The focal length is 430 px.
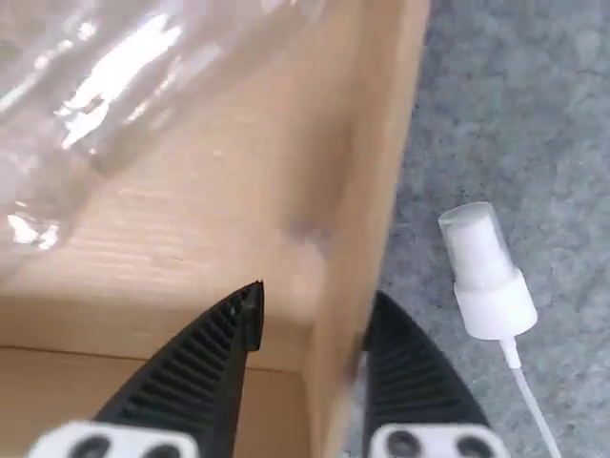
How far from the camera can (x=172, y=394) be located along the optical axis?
89mm

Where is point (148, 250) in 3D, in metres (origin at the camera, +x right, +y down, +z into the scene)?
(-0.065, 0.008, 0.171)

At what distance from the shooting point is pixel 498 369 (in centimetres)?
16.6

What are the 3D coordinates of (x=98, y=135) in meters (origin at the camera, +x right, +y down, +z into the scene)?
(-0.077, -0.033, 0.155)

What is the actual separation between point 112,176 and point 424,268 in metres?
0.121

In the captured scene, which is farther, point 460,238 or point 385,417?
point 460,238

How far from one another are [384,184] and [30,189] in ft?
0.418

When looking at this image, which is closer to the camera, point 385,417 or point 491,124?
point 385,417

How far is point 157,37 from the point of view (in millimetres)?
142

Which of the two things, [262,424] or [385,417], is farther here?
[262,424]

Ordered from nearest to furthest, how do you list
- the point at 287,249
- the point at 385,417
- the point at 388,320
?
the point at 385,417, the point at 388,320, the point at 287,249

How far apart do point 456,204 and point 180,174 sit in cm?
10.3

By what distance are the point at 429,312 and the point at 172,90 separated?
123mm

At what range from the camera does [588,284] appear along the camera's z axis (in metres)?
0.159

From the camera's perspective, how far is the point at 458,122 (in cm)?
15.2

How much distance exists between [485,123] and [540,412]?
11.5 cm

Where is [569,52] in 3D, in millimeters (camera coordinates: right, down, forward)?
(88, -61, 148)

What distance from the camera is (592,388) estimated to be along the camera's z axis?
0.168m

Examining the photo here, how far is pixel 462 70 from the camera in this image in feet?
0.490

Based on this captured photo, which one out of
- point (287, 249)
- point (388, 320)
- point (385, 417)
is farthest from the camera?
point (287, 249)

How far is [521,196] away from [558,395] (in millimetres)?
81

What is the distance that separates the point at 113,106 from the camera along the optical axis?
15.1cm

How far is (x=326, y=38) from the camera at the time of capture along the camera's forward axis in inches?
5.90
